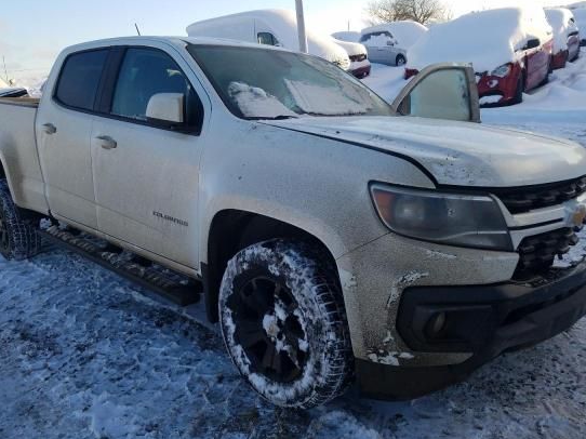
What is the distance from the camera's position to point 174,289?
9.09 feet

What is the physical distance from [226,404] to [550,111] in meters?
8.30

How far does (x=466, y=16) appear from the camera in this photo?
11271mm

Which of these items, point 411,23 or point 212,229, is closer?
point 212,229

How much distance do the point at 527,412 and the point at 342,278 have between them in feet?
3.50

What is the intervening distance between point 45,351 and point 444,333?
7.35ft

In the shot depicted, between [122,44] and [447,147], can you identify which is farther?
[122,44]

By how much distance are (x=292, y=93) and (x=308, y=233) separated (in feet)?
3.68

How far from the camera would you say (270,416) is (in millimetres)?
2267

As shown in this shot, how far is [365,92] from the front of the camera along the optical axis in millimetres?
3517

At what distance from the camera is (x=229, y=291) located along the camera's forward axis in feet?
7.76

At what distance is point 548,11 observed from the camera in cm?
1543

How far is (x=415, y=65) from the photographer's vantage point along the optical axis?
10833 millimetres

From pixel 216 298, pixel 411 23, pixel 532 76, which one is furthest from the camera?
pixel 411 23

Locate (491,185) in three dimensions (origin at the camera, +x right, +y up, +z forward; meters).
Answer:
(0.71, 0.12, 1.83)

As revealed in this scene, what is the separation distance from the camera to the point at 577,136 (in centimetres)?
737

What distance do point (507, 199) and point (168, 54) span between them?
2035 mm

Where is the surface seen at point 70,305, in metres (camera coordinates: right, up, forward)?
(-1.55, -0.60, 3.44)

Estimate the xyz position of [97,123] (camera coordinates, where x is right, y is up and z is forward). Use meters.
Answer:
(-1.26, 0.62, 3.18)

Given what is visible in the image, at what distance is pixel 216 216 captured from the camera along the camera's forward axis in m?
2.42

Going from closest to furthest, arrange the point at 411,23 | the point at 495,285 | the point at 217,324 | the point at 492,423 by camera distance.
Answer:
the point at 495,285, the point at 492,423, the point at 217,324, the point at 411,23

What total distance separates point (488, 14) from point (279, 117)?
1008cm
